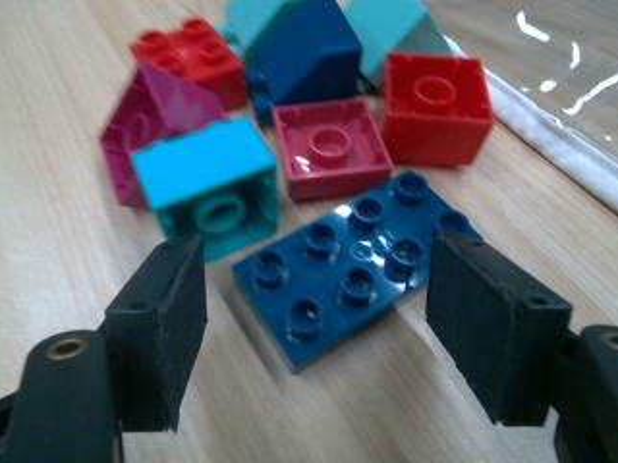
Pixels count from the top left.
<question>Hey, which is nearer the camera, the spot at 532,438 or the spot at 589,114?</question>
<answer>The spot at 532,438 is closer.</answer>
<question>Need the closer of the spot at 78,209 and the spot at 371,411 to the camera.</question>
<answer>Pretty sure it's the spot at 371,411.</answer>
<question>distance camera the spot at 464,230
In inches, please.</question>
<answer>Looks like 4.6 in.</answer>
<question>How far away does the spot at 286,215 sit from the point where this was shot, in inches?</question>
<answer>5.2 in.</answer>
<question>Can you tell how far the spot at 228,384 is from the camera, in inches?</question>
<answer>About 4.1 in.</answer>
